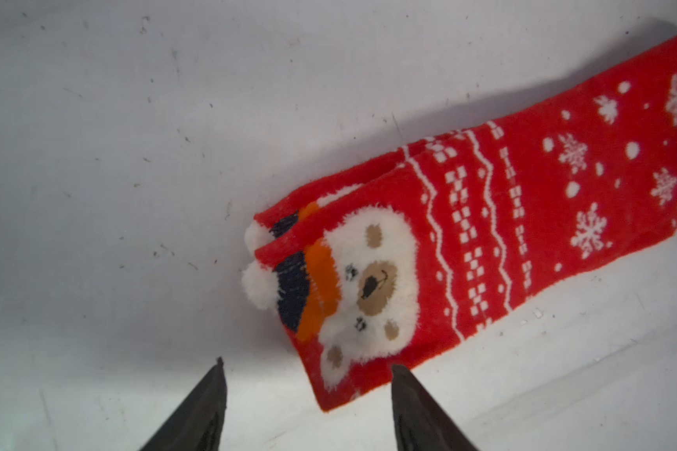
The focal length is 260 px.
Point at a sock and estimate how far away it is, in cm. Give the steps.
Pixel: (552, 190)
Edges: (456, 133), (538, 292)
Span in the image = √((538 − 456)² + (292 − 133)²) = 179 px
Actual span ≈ 8.0 cm
Distance from the camera = focal length × actual span / span in the image = 260 × 8.0 / 179 = 11.6 cm
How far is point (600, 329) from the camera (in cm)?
15.4
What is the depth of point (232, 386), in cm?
11.9
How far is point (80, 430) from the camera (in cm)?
10.9
